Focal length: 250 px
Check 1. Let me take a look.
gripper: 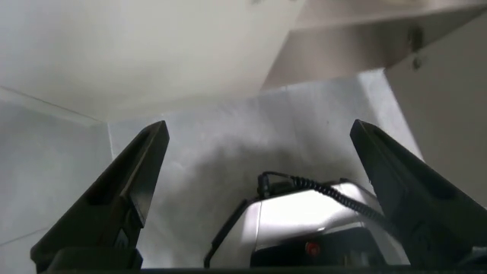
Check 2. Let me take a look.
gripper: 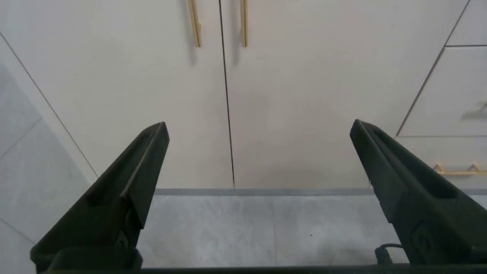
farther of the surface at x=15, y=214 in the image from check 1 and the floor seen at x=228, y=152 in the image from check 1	the floor seen at x=228, y=152 in the image from check 1
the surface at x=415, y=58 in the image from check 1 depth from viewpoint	60.0 centimeters
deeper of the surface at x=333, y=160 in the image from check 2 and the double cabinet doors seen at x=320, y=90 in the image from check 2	the surface at x=333, y=160 in the image from check 2
